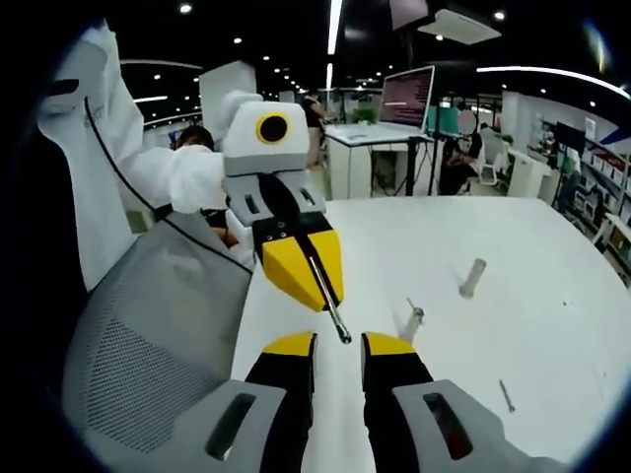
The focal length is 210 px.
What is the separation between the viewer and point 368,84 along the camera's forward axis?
163.34 inches

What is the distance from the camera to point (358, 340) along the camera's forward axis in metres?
0.238

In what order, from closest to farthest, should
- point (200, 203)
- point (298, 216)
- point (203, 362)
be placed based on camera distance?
point (298, 216)
point (203, 362)
point (200, 203)

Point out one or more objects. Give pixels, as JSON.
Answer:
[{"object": "cotter pin", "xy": [337, 317]}]

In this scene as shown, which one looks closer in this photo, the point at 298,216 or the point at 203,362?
the point at 298,216

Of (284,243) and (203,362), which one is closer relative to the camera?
(284,243)

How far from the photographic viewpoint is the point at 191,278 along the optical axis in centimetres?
24.0

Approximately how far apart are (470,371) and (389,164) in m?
2.390

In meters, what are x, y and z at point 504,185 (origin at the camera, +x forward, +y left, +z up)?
(2.430, -2.870, 0.906)

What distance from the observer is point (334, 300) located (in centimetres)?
11.2

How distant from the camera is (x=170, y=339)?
0.174 metres

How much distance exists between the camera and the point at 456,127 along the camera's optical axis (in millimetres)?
1351

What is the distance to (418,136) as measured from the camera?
0.516m

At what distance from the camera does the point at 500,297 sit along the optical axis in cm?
25.4

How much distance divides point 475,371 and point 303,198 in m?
0.278

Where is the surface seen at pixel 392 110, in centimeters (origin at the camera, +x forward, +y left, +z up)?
(67.0, -24.8, 50.6)

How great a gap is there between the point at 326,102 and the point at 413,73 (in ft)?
16.166

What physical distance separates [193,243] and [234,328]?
5.48 inches
